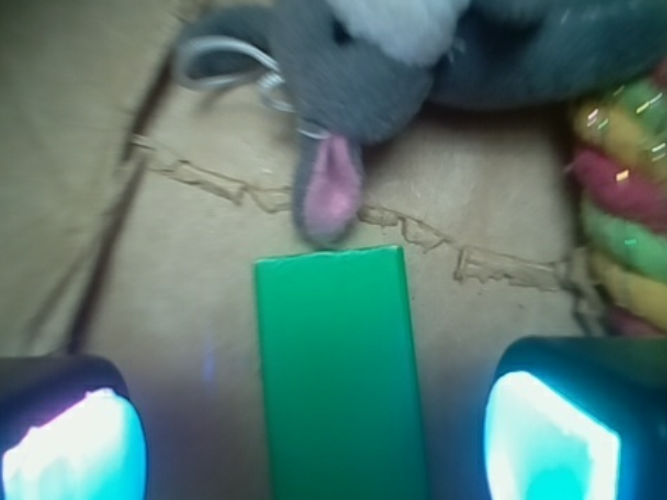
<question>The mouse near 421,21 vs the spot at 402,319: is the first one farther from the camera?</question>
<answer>no</answer>
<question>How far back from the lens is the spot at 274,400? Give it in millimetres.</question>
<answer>88 mm from the camera.</answer>
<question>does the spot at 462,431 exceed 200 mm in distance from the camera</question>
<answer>no</answer>
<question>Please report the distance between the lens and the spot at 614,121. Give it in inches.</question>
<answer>Looks like 3.3 in.</answer>
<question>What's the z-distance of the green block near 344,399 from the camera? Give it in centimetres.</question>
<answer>I'd say 8.8 cm.</answer>
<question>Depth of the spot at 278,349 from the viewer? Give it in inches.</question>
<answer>Maybe 3.5 in.</answer>
